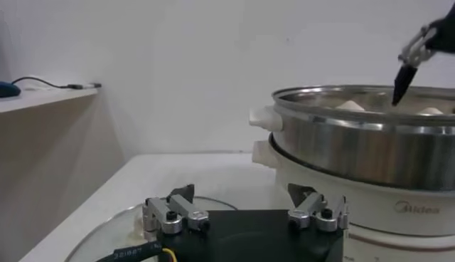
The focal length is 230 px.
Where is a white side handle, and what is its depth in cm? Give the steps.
Position in the image: (266, 118)
Edges: (249, 118), (281, 118)
Size in pixels = 281 - 249 = 32 px
Real size ≈ 4.4 cm
Depth = focal length * real size / size in pixels = 230 * 4.4 / 32 = 31.6 cm
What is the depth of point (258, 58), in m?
0.648
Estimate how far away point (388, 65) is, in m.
0.639
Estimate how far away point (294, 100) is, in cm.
43.5
